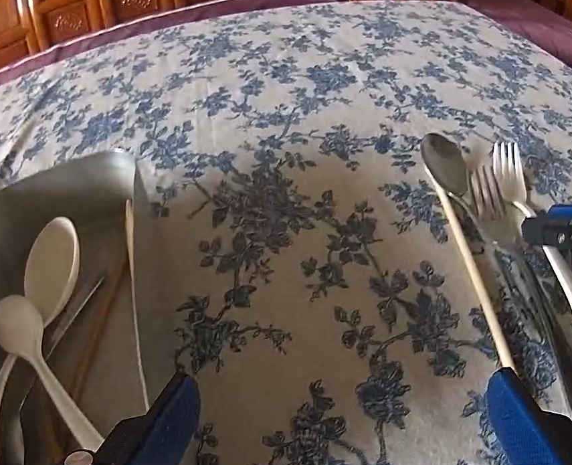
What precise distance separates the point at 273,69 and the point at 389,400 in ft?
1.155

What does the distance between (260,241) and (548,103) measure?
344 millimetres

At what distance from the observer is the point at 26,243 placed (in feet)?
0.811

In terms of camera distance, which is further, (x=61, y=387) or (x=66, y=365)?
(x=66, y=365)

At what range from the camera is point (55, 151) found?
34.7cm

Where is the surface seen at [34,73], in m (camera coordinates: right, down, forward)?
(-0.402, -0.253, 0.525)

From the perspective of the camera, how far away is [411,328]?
197 millimetres

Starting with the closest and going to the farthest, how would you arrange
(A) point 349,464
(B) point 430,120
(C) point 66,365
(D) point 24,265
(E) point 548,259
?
(A) point 349,464, (C) point 66,365, (E) point 548,259, (D) point 24,265, (B) point 430,120

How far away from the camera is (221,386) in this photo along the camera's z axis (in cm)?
18.4

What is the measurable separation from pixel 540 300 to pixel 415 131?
17.7 centimetres

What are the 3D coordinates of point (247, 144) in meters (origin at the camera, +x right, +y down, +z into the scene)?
(-0.031, -0.069, 0.317)

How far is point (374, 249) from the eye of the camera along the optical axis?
0.234 m

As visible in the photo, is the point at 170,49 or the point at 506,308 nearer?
the point at 506,308

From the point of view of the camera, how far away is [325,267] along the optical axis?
0.751ft

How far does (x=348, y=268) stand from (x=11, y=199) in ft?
0.727

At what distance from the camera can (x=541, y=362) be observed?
174mm

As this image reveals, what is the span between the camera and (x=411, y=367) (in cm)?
18.2

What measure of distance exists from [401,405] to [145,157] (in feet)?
0.866

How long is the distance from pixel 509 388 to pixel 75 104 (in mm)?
483

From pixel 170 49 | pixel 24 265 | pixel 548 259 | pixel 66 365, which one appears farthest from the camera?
pixel 170 49

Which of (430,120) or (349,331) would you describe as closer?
(349,331)

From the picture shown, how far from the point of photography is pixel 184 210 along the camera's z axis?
270mm

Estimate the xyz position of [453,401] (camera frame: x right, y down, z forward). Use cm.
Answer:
(7.6, 7.8, 16.7)
